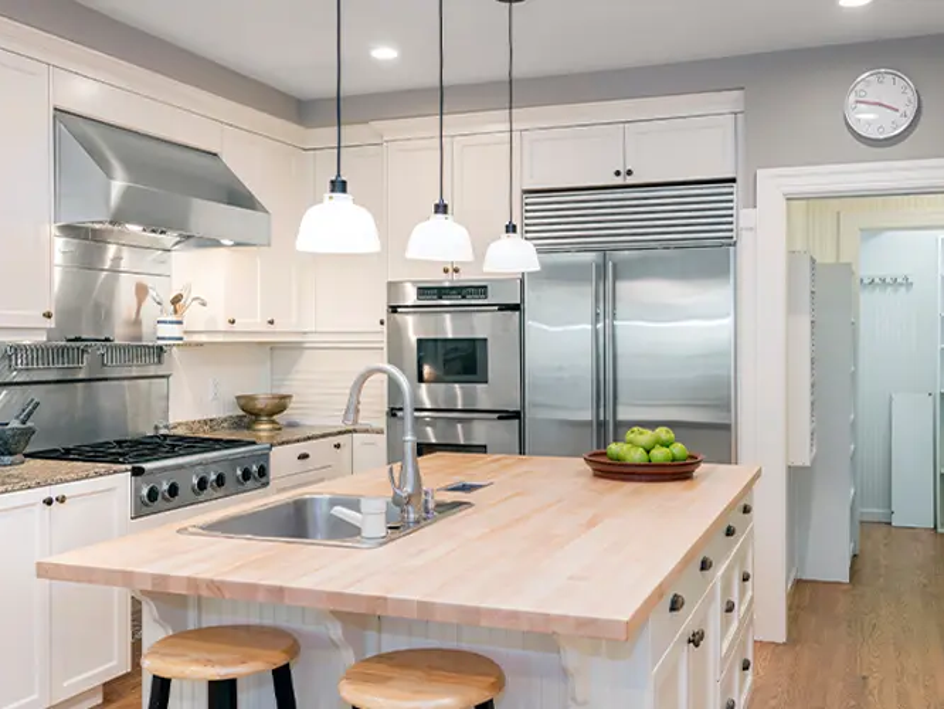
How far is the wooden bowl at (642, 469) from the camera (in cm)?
336.5
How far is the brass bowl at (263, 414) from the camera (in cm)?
538.9
